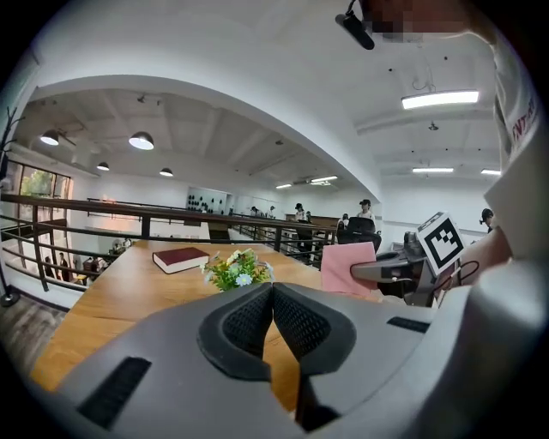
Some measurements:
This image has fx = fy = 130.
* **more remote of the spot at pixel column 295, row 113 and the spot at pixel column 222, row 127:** The spot at pixel column 222, row 127
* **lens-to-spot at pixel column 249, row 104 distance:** 97 cm
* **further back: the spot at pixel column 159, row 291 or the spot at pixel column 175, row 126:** The spot at pixel column 175, row 126
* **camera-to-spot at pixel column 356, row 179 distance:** 239 cm
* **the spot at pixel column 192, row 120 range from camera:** 283 cm
